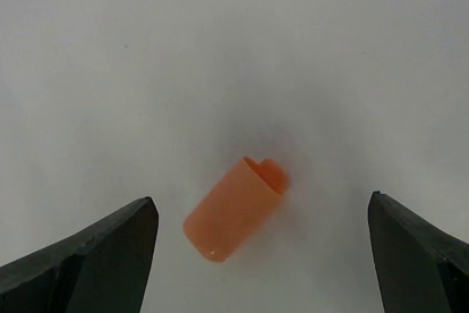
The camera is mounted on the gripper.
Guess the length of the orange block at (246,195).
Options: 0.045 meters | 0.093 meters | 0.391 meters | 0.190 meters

0.045 meters

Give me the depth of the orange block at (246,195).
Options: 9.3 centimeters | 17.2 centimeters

17.2 centimeters

